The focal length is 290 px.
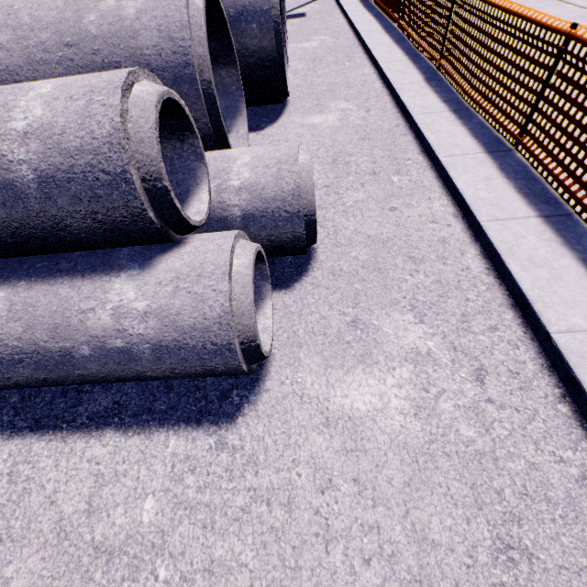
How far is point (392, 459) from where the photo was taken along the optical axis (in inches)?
73.8

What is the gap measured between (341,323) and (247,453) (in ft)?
4.02

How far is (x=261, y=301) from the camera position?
8.53ft

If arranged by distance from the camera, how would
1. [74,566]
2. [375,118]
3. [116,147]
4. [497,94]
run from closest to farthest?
[116,147], [74,566], [497,94], [375,118]

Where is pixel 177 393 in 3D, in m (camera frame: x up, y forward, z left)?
(-0.78, 2.29, 0.91)

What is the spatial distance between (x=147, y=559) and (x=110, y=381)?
108 centimetres

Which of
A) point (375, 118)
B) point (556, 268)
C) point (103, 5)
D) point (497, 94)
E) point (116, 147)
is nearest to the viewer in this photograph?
point (116, 147)

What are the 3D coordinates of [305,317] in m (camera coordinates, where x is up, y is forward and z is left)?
(-0.21, 2.59, -0.11)

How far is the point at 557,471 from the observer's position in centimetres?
175

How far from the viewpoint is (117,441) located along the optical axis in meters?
2.12

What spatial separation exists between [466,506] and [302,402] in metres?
1.13

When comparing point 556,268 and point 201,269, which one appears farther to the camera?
point 556,268

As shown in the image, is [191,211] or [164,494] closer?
[164,494]

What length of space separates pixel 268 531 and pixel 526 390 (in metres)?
1.94

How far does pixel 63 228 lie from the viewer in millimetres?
1735

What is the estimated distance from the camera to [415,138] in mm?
4273

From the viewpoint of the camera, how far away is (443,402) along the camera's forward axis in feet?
6.72

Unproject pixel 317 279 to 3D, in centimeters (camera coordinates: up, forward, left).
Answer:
(14, 285, -24)

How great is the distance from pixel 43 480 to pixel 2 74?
144 inches

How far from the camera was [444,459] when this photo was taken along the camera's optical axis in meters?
1.84

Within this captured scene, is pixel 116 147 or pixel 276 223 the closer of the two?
pixel 116 147

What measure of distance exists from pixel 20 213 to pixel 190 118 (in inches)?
47.5

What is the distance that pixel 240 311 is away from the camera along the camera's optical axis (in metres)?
1.77
